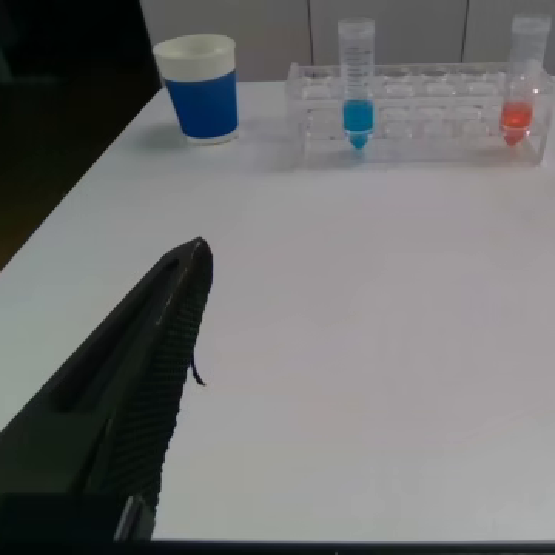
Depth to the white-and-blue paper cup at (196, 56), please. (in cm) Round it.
45 cm

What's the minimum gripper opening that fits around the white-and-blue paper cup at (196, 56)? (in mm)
63 mm

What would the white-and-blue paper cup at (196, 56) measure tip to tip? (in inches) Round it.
4 in

